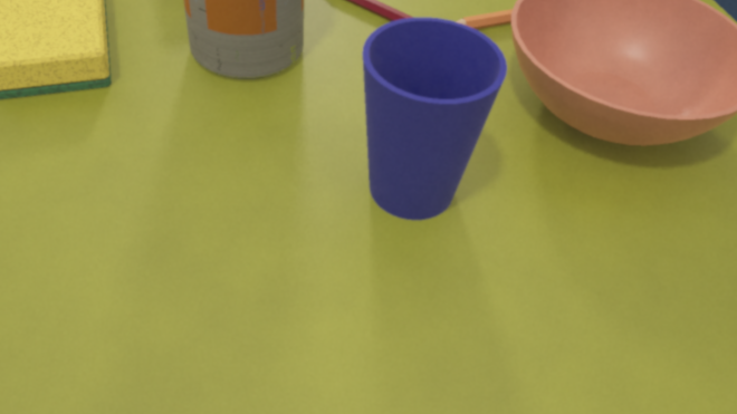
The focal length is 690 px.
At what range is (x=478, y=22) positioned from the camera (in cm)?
48.2

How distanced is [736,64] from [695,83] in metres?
0.027

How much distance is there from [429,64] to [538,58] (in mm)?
126

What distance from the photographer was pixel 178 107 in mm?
407

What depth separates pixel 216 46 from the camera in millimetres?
409

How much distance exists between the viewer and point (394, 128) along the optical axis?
0.311 metres

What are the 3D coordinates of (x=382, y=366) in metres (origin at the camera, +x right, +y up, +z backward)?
(0.006, -0.070, -0.304)

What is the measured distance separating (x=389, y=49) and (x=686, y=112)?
20.8 centimetres

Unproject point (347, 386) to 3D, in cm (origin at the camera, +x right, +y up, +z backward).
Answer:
(-0.9, -7.7, -29.6)

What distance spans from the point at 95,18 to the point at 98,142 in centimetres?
8.9

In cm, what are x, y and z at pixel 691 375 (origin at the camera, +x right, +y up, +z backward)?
(14.6, -7.6, -31.3)

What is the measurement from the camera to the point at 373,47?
321 millimetres

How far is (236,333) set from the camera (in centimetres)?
30.9

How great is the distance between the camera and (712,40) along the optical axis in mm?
432

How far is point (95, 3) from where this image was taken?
1.406 feet

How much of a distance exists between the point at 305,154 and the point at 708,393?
0.761 ft

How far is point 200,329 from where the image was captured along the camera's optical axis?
0.309 m
